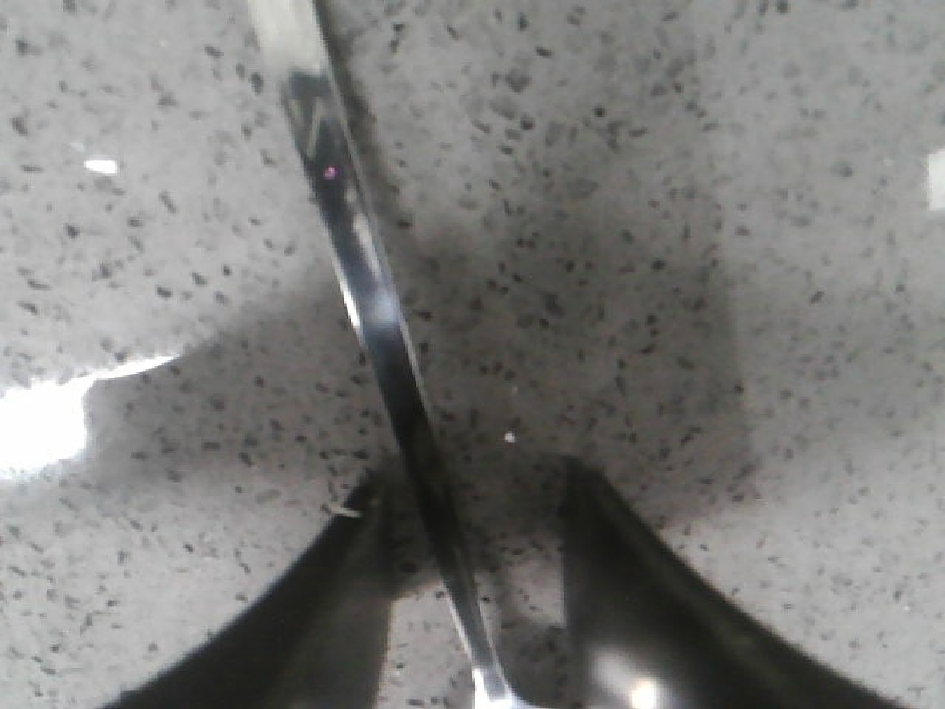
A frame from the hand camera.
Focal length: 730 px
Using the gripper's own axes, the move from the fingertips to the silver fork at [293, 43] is 3 cm left, 7 cm up and 1 cm forward.
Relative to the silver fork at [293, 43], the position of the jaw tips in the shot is lower.
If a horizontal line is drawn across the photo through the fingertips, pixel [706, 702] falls below it.
